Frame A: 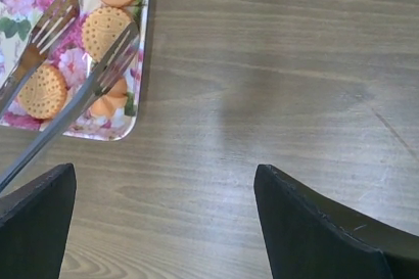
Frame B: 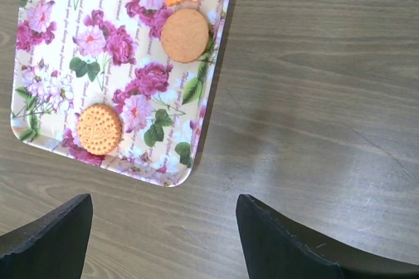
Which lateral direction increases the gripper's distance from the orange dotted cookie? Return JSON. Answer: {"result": "right"}
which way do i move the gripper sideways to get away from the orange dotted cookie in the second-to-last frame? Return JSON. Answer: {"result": "right"}
